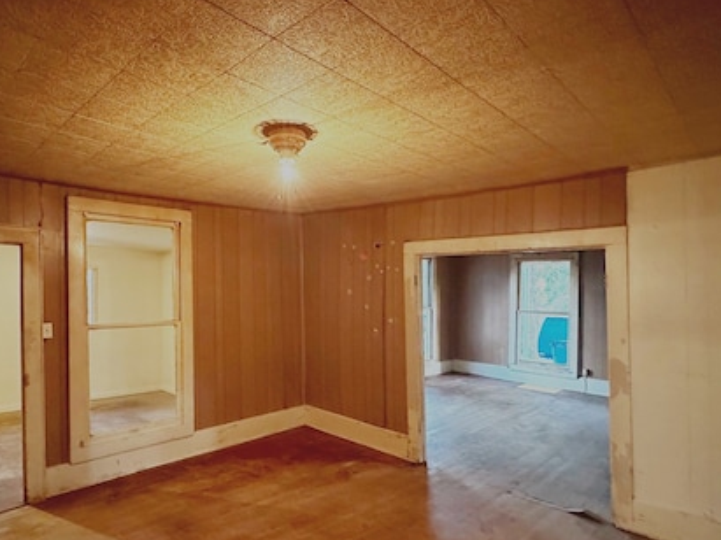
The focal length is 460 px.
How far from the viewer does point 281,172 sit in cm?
335

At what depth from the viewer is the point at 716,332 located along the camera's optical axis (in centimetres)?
301

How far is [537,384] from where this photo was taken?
25.6 ft

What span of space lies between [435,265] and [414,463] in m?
5.22

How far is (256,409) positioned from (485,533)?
253cm

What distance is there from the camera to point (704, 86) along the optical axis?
2.10 metres

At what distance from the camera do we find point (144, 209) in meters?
3.79

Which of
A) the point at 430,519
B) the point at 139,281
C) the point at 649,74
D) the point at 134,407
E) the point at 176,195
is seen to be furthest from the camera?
the point at 139,281

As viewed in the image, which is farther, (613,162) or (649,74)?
(613,162)

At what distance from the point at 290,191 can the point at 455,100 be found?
2124mm

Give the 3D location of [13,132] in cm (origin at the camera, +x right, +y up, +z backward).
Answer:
(-180, 71, -221)

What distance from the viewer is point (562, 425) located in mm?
5576

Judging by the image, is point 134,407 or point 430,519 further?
point 134,407

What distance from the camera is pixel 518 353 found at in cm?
828

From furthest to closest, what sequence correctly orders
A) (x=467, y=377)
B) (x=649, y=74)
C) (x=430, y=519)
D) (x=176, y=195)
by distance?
(x=467, y=377)
(x=176, y=195)
(x=430, y=519)
(x=649, y=74)

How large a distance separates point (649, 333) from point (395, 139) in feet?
6.75

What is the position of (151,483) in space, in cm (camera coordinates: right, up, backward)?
(-169, -172, -340)

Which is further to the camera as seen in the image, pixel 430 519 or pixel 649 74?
pixel 430 519

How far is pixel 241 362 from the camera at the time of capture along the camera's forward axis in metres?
4.55

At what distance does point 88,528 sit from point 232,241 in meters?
2.75

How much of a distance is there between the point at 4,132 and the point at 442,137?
7.54 ft

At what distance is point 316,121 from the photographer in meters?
2.29

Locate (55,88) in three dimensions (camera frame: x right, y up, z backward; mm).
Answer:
(-1236, 728, -1758)
